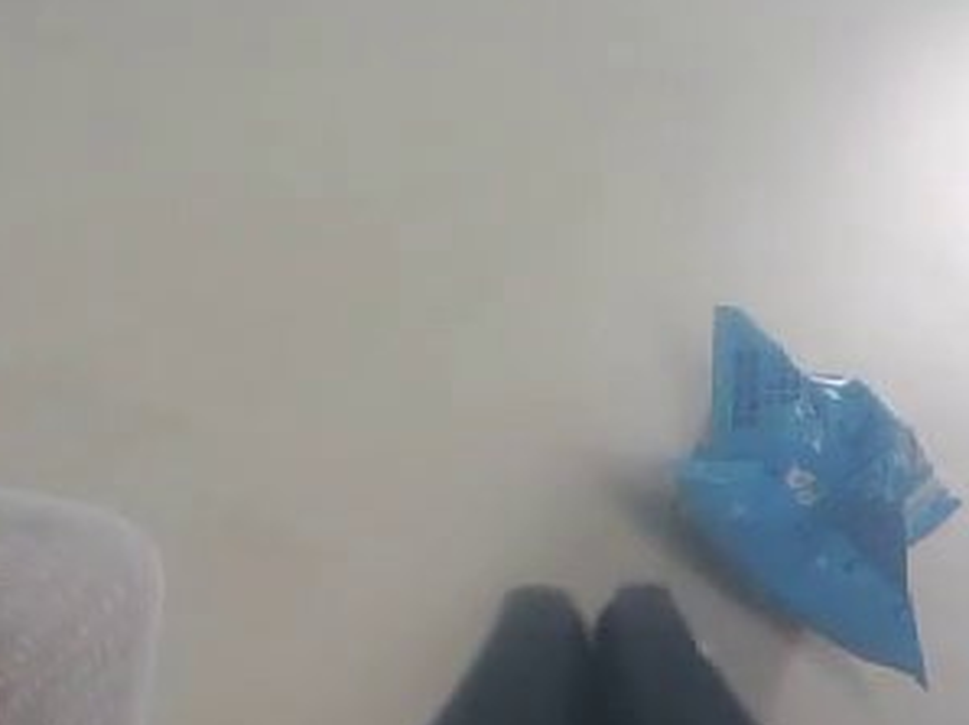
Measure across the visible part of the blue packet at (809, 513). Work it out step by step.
Actual span ~ 8.3 cm
Edges: (761, 595), (876, 402)
Apparent span = sqrt((876 - 761)**2 + (595 - 402)**2) = 225 px
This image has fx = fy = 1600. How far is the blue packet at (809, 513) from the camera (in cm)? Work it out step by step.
Distance = focal length * actual span / apparent span = 1600 * 8.3 / 225 = 59.0 cm
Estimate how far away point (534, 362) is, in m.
0.596
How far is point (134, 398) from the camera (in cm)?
49.9
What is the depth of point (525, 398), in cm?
58.5
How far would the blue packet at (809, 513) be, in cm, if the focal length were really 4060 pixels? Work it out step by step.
Distance = focal length * actual span / apparent span = 4060 * 8.3 / 225 = 149.8 cm
